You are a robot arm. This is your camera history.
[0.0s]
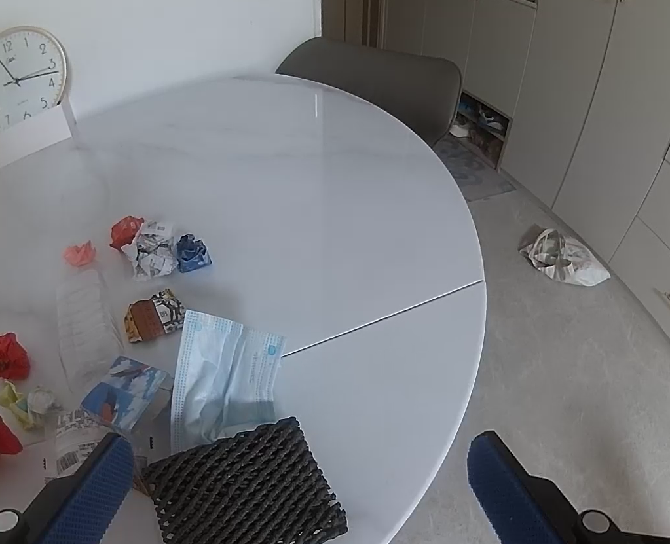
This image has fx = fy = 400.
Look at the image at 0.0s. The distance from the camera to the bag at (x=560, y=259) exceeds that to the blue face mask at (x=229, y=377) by 119.2 cm.
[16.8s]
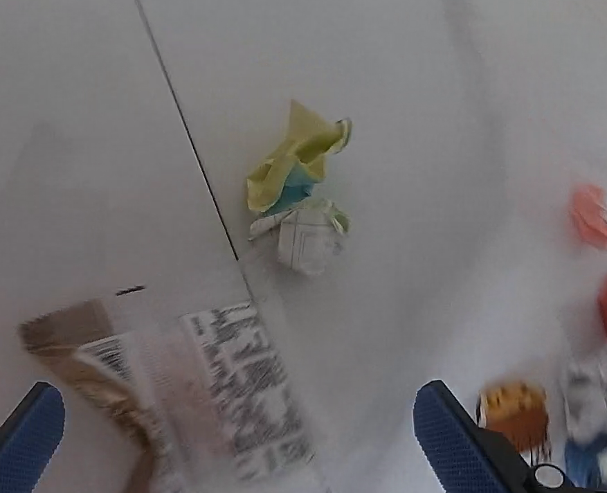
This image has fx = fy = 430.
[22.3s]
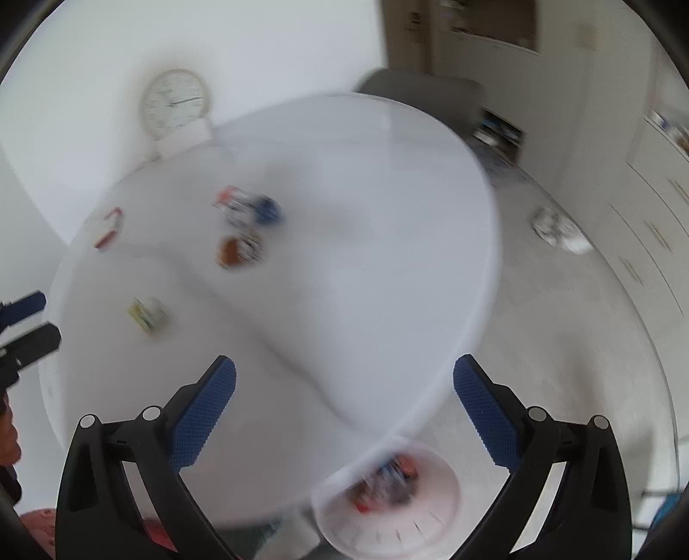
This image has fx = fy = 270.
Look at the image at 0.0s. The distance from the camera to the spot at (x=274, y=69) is 94.8 cm.
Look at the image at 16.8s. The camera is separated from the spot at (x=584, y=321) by 21.2 cm.
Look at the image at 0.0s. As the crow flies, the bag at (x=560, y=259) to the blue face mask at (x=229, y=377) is 157.1 cm.
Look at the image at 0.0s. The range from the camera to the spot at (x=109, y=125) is 72.4 cm.
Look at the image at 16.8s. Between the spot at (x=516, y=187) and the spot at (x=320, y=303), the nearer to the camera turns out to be the spot at (x=320, y=303).
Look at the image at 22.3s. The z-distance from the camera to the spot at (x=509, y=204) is 136.1 cm.
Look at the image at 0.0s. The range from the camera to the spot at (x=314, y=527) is 21.7 cm.
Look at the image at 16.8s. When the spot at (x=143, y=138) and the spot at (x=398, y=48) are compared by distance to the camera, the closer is the spot at (x=143, y=138).
